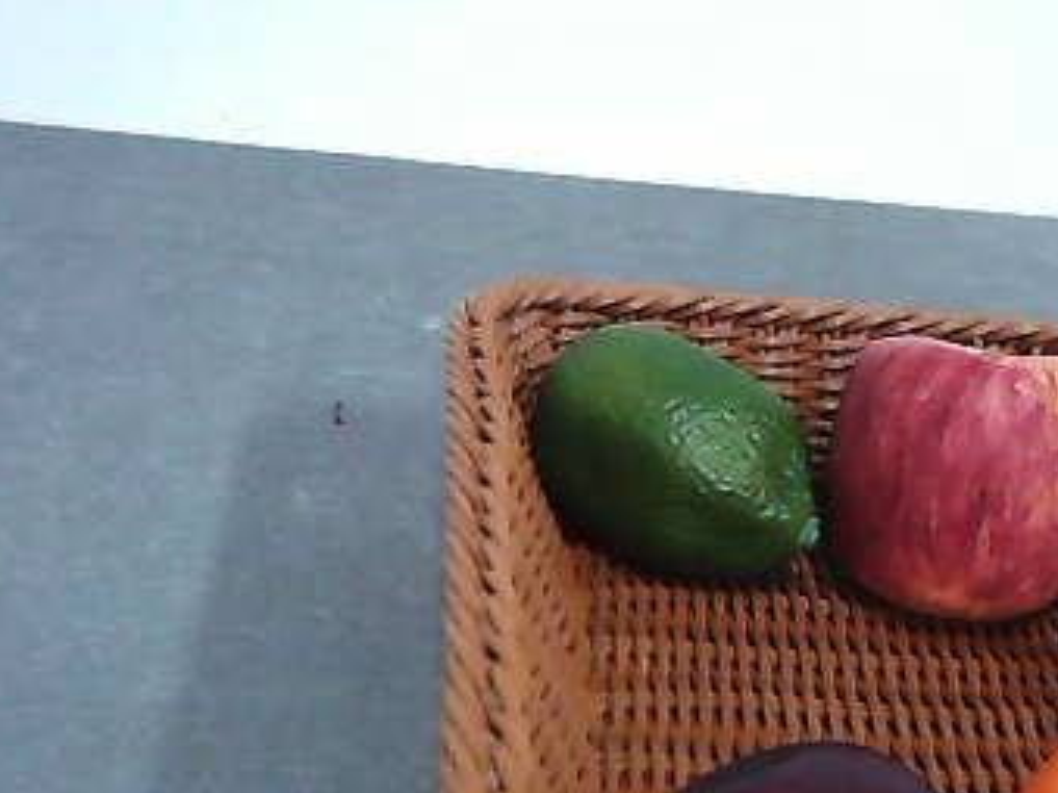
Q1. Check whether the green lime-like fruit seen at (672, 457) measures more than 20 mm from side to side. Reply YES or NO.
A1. YES

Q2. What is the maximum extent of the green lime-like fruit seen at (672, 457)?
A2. 81 mm

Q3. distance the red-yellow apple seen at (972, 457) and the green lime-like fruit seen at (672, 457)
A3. 71 mm

